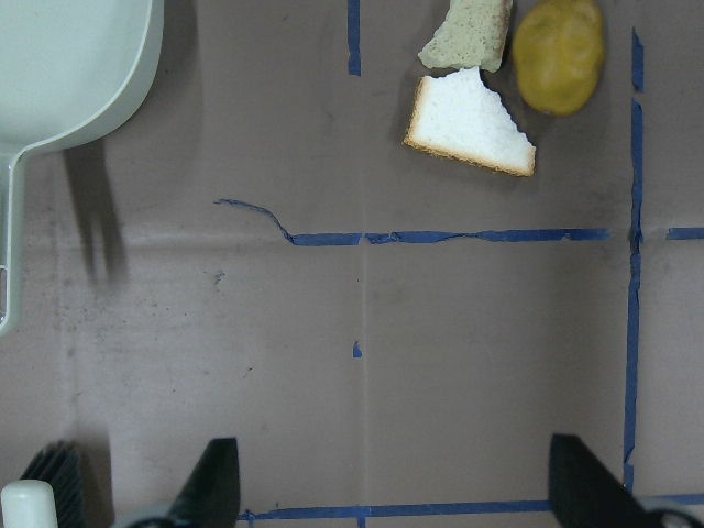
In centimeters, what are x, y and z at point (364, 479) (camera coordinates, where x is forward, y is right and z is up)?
(44.8, 0.9, -18.8)

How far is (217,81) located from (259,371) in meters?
0.244

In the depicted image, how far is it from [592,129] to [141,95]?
1.217 feet

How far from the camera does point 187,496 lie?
11.3 cm

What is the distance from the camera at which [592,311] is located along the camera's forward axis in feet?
1.449

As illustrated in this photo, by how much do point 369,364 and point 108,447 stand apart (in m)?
0.236

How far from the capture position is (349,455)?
44.6 centimetres

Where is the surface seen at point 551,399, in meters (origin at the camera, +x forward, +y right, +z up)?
(0.447, 0.172, -0.119)

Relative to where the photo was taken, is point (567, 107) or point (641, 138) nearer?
point (567, 107)

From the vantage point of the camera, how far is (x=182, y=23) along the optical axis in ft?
1.362

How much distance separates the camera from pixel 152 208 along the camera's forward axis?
1.396 ft

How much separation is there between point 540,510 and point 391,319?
219 millimetres

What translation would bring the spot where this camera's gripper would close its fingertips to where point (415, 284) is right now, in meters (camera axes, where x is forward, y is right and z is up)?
(0.276, 0.040, 0.040)

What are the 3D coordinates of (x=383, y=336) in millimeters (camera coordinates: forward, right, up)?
(439, 25, -62)

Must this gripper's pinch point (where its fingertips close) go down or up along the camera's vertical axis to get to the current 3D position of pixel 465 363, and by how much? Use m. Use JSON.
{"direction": "down", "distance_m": 0.028}

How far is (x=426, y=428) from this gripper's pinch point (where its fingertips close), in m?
0.303

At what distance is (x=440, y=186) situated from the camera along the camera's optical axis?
0.430 metres

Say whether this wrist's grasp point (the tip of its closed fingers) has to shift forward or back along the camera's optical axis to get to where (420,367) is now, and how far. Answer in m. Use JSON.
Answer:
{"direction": "forward", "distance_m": 0.282}

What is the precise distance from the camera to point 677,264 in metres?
0.440

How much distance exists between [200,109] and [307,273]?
0.528ft

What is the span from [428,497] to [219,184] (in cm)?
32.6

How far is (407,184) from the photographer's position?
430 millimetres

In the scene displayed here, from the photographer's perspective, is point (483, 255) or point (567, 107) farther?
point (483, 255)

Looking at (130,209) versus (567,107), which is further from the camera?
(130,209)

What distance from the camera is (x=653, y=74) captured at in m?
0.427
